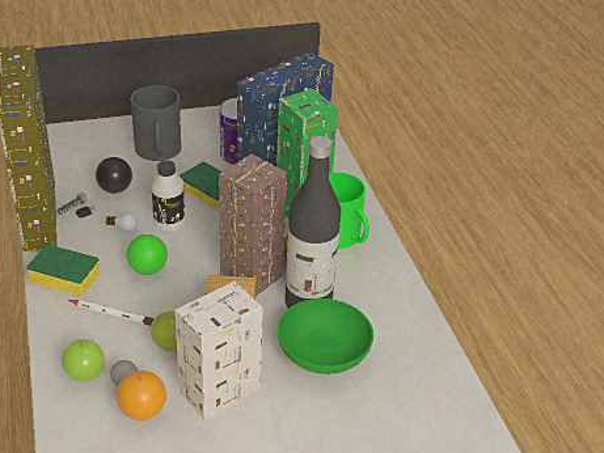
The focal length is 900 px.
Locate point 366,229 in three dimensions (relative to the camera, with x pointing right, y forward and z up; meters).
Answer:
(0.105, 1.491, -0.005)

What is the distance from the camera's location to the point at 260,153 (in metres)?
1.576

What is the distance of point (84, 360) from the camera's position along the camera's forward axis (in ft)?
4.089

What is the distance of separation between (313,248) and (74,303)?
393 millimetres

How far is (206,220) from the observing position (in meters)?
1.587

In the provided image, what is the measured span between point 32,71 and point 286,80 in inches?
16.59

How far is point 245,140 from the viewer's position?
159.0 centimetres

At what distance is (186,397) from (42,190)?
0.428 metres

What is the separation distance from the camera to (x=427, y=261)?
2.721 metres

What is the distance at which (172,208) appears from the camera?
153.1 cm

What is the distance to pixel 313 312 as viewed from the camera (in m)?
1.383

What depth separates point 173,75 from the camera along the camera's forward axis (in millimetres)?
1876

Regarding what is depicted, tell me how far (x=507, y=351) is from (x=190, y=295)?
126.5 centimetres

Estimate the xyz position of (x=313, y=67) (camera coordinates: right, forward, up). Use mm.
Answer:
(20, 1586, 278)

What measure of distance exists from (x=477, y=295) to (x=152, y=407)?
62.13 inches

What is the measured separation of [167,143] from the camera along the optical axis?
1707 millimetres

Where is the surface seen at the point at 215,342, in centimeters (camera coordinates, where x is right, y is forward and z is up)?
(-11.2, 116.0, -15.0)
